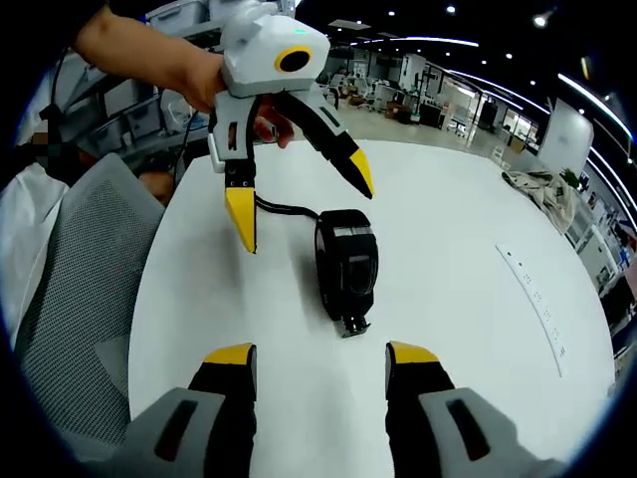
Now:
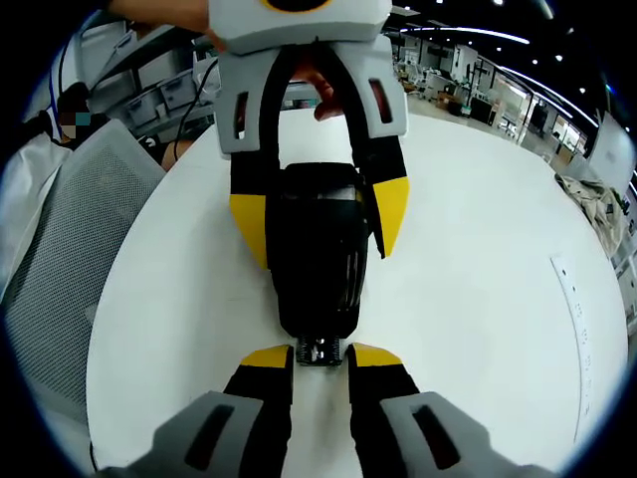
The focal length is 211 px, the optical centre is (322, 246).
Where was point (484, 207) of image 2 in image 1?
[436, 215]
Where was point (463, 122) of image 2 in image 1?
[412, 130]
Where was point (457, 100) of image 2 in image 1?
[406, 108]
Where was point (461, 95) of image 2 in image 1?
[410, 103]
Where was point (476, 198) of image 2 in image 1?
[429, 209]
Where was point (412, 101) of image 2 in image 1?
[362, 113]
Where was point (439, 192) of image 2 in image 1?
[401, 210]
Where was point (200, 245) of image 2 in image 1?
[232, 269]
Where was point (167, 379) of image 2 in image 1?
hidden
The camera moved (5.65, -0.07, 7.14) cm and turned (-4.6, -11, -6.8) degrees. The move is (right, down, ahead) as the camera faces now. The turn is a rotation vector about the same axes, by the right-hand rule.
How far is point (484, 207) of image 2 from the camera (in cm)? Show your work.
Match in image 1: (436, 215)
Lens distortion: too large to triangulate
Depth by eye: about 21.0 cm
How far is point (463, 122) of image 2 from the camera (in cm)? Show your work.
Match in image 1: (412, 130)
Lens distortion: too large to triangulate
Depth by eye: about 267.6 cm
